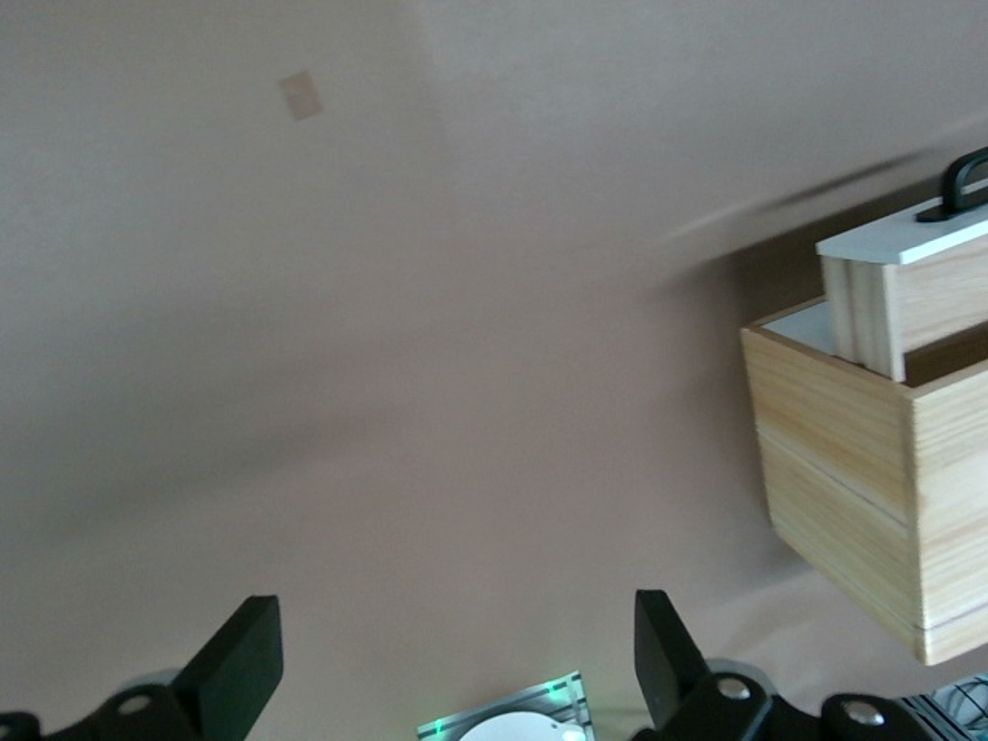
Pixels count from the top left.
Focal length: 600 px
<question>In image space from the wrist cam, does the gripper go up or down toward the handle?</question>
<answer>Up, toward the handle.</answer>
<question>How far sideways must you move the gripper to be aligned with the handle?</question>
<answer>About 32.4 centimetres right.</answer>
<question>How far must you still advance to be level with the handle?</question>
<answer>25.6 centimetres in the pointing direction.</answer>
